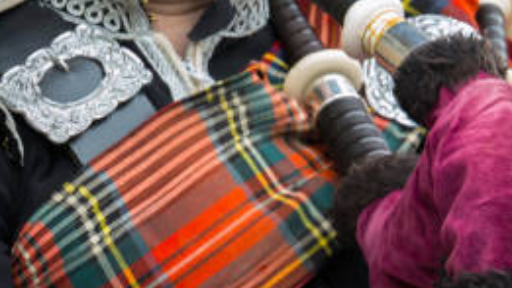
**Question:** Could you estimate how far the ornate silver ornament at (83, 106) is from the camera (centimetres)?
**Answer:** About 132.5 cm

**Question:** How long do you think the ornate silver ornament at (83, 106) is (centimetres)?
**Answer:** About 8.5 cm

